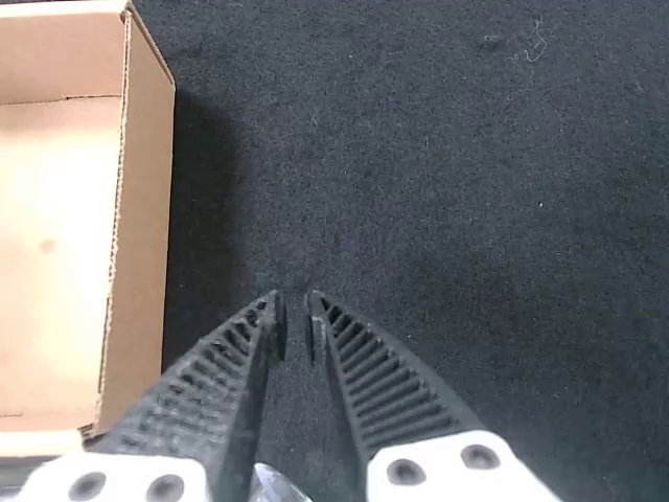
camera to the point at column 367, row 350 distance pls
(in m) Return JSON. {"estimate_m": 0.107}
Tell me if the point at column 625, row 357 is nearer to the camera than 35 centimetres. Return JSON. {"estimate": true}
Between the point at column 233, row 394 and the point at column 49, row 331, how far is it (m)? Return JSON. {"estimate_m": 0.141}
